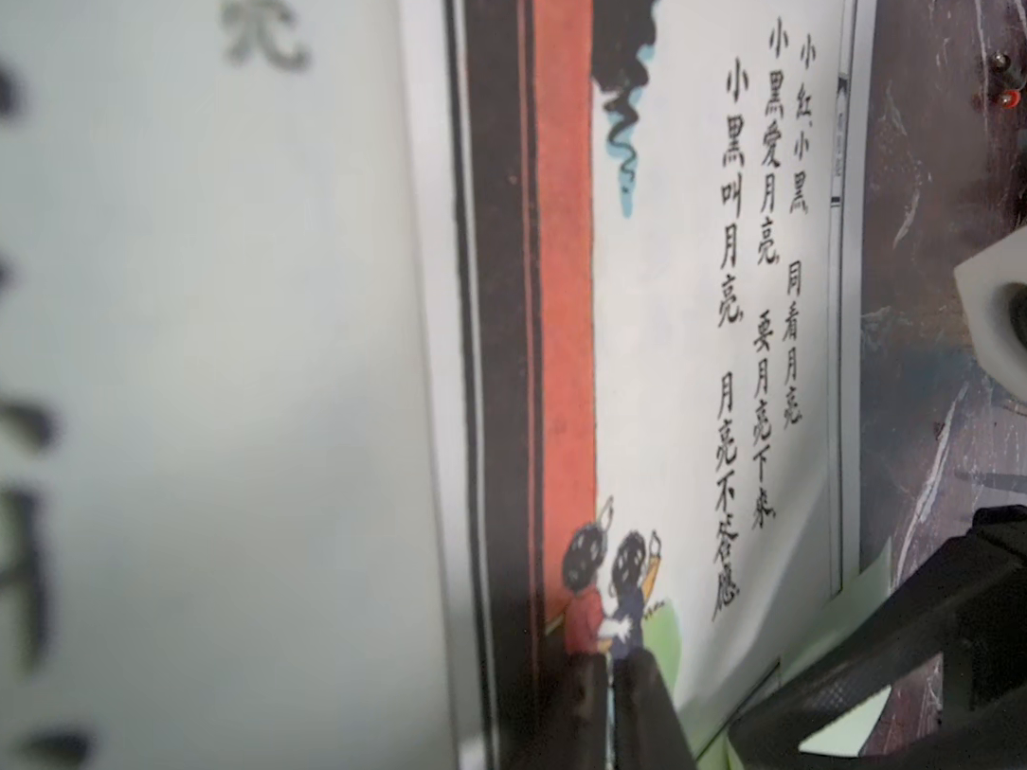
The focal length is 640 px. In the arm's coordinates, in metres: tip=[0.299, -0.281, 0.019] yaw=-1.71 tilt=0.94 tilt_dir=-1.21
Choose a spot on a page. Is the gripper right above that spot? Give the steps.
Page: at (74, 595)
Going straight down, the gripper lands at: (606, 674)
Gap right in the picture ≈ -0.060 m
Gap up in the picture ≈ 0.033 m
Picture right, in the arm's axes = (cos(yaw), sin(yaw)) = (cos(-1.71), sin(-1.71)) = (-0.139, -0.990)
Picture up, in the arm's axes = (-sin(yaw), cos(yaw)) = (0.990, -0.139)
Move = gap right * picture right + gap up * picture up = -0.060 * (-0.139, -0.990) + 0.033 * (0.990, -0.139) = (0.041, 0.055) m
Goal = tip + move = (0.299, -0.281) + (0.041, 0.055) = (0.340, -0.226) m
Distance to move = sqrt(0.041^2 + 0.055^2) = 0.069 m
Lined up (within 0.02 m)? 0.069 >= 0.02, so no
